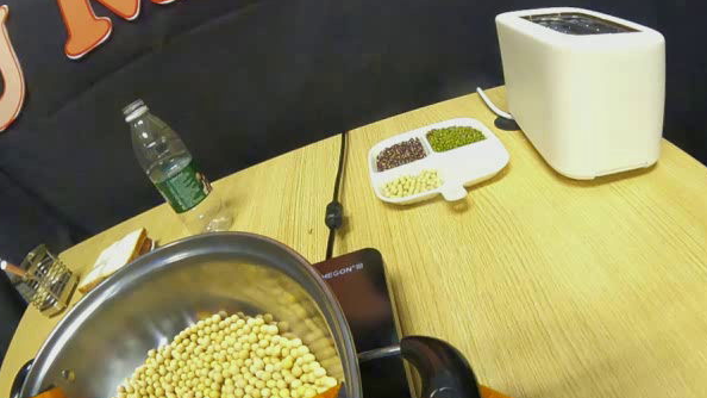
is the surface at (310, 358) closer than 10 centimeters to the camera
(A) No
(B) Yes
A
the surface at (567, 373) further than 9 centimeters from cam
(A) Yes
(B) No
A
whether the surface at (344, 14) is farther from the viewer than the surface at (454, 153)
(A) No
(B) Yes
B
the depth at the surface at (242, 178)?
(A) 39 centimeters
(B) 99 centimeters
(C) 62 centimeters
C
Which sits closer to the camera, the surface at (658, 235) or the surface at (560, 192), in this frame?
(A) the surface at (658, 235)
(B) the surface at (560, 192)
A
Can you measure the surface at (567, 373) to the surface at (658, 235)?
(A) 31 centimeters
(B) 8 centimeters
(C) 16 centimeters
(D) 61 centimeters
C
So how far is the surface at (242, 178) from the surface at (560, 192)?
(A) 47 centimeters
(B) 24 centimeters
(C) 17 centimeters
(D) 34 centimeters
A
